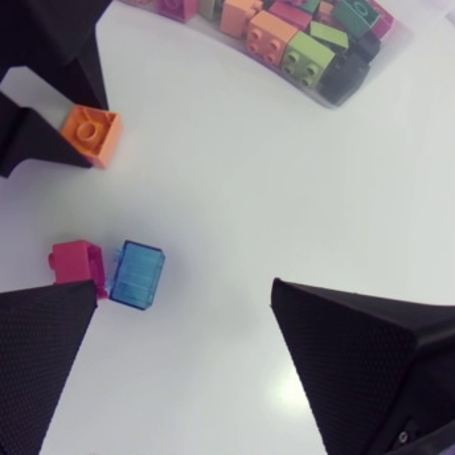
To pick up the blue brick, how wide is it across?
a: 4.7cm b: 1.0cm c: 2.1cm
c: 2.1cm
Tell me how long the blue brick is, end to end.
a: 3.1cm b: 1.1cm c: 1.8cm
a: 3.1cm
